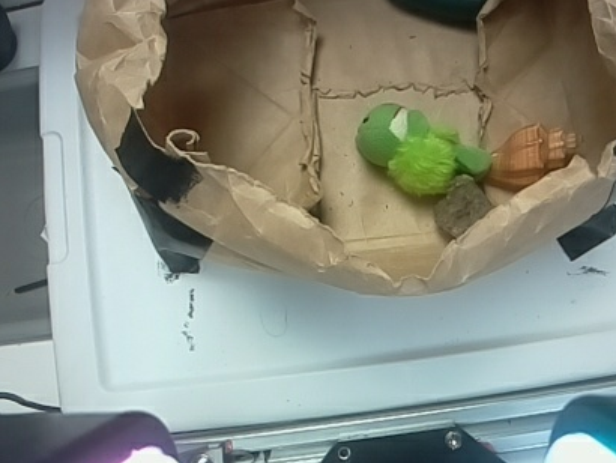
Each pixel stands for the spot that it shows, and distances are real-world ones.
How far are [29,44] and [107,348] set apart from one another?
21.0 cm

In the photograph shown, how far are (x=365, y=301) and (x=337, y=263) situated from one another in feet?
0.397

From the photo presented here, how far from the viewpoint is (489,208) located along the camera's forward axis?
266 mm

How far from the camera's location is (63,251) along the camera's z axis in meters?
0.306

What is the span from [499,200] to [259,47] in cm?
17.0

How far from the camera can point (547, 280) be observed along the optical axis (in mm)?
275

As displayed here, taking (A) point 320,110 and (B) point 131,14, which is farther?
(A) point 320,110

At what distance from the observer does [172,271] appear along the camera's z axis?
296 mm

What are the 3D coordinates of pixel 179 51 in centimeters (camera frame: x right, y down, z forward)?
(-7.9, -11.0, 31.5)

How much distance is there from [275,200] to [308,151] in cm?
12.2

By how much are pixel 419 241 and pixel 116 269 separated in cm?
18.1

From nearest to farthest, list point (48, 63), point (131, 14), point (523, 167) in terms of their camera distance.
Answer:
1. point (131, 14)
2. point (523, 167)
3. point (48, 63)

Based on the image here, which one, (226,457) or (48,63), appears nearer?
(226,457)

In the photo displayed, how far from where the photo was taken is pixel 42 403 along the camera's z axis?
298mm

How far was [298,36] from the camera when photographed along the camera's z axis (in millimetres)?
305

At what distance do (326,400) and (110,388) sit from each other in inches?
5.02

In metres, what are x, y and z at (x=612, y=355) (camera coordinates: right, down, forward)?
(0.173, 0.070, 0.263)

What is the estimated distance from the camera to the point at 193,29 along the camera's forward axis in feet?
1.036

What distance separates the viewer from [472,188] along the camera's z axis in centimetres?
26.4

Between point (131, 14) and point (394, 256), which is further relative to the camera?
point (394, 256)

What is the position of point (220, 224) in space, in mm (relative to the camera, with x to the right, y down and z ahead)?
(-31, -2, 179)

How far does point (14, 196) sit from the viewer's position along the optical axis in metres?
0.327

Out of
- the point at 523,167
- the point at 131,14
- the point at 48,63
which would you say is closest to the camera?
the point at 131,14
